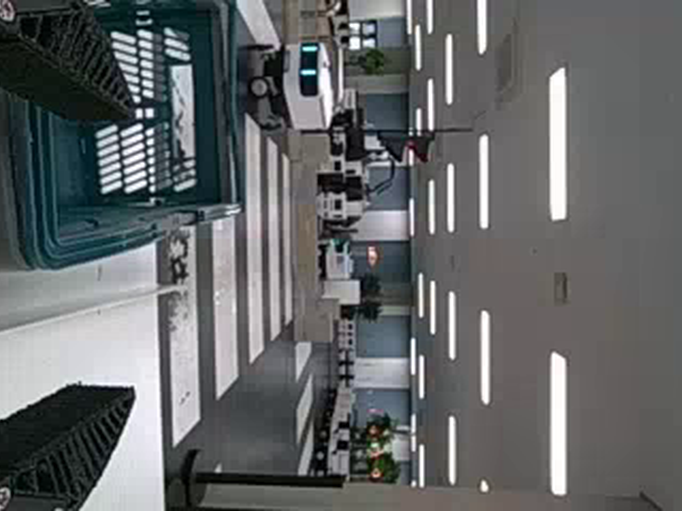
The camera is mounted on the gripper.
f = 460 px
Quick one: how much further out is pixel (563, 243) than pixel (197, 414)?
Just about 1.24 m.

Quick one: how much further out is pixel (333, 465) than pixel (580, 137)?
Just about 5.28 m.

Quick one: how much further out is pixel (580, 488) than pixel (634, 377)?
Just about 0.68 m.

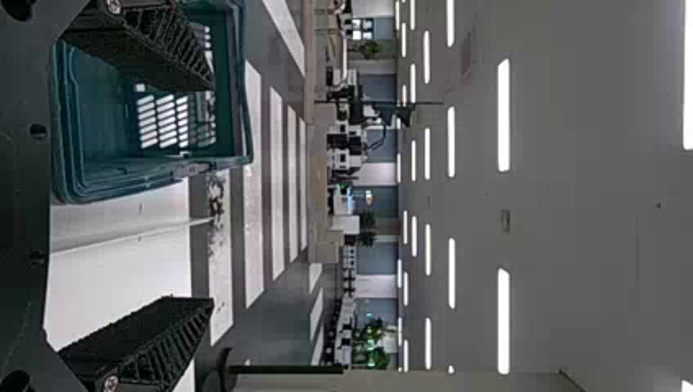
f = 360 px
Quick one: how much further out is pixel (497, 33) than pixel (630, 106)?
Just about 2.14 m.

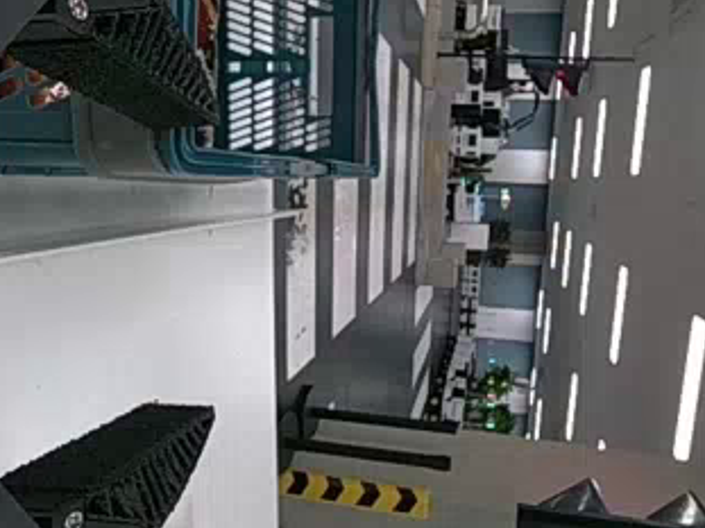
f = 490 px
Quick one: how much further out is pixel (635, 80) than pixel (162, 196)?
Just about 5.47 m.

